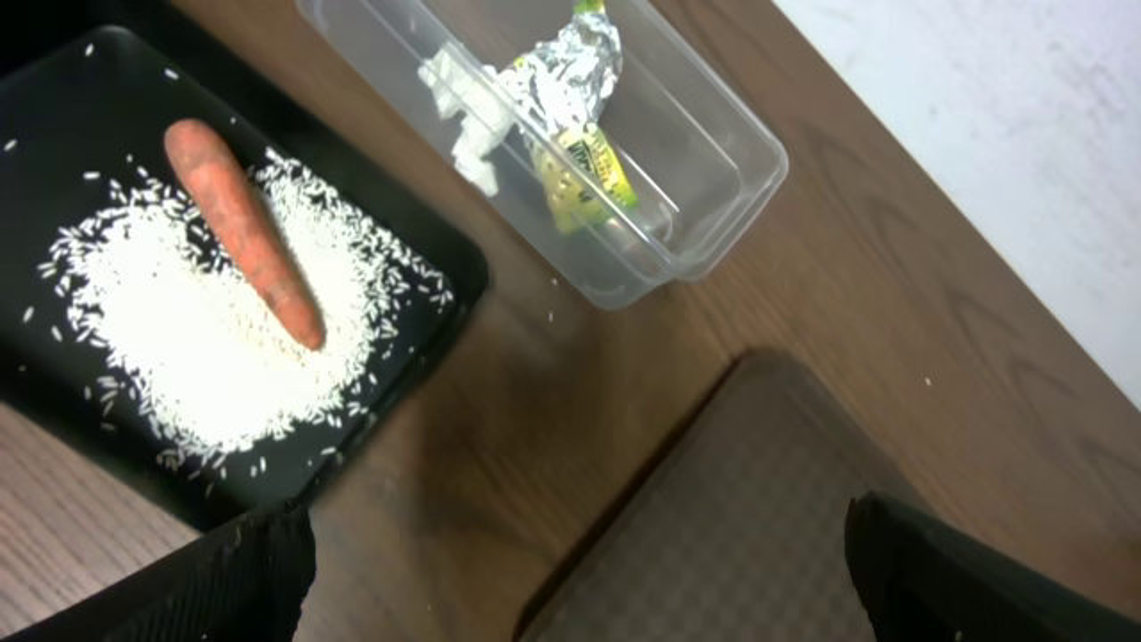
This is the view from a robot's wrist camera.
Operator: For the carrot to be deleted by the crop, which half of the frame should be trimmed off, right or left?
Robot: Left.
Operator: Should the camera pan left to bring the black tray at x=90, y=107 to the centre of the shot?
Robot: Yes.
